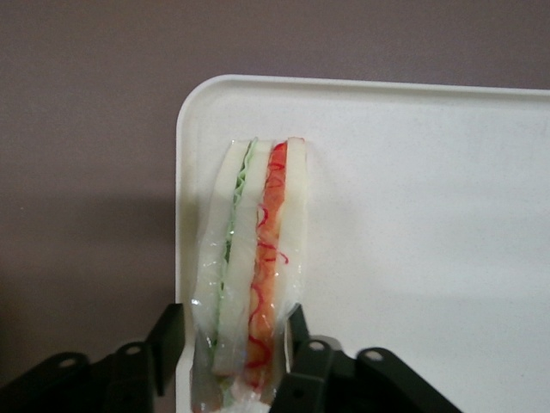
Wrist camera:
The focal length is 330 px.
The surface at (196, 215) is it farther from camera than the surface at (217, 358)? Answer: yes
Please tell me the depth of the surface at (294, 104) as seen from the camera. Answer in centimeters. Round it. Answer: ~21 cm
Give me the range from the camera to the surface at (53, 180). Answer in centimeters. Round it. Answer: ~22 cm
depth from camera for the surface at (143, 69)
Answer in centimeters. Round it. Answer: ~21 cm
